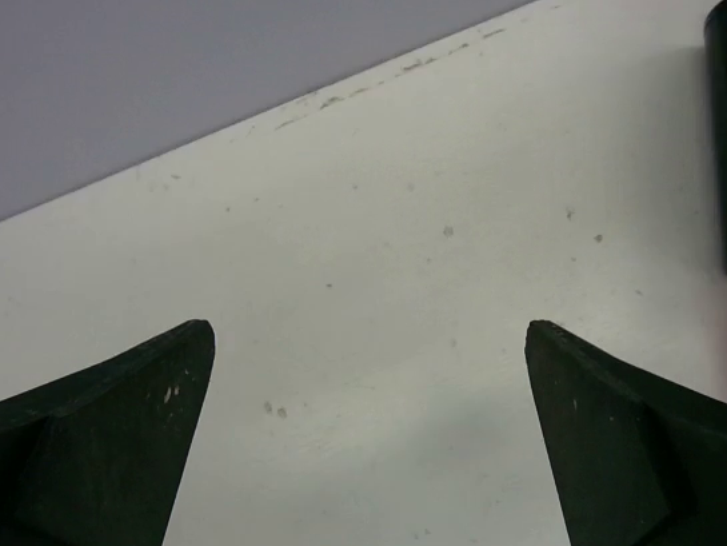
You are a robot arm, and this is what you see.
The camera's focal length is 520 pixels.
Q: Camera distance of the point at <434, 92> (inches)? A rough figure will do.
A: Roughly 16 inches.
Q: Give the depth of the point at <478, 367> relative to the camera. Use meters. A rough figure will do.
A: About 0.36 meters from the camera.
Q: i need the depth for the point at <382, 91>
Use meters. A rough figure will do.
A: I'd estimate 0.43 meters.
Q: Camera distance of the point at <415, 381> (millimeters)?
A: The point at <415, 381> sits about 366 millimeters away.
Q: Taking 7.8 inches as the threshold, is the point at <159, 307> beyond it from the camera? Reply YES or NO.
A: YES
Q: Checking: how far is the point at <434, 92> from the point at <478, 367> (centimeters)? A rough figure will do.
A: It's about 22 centimeters.
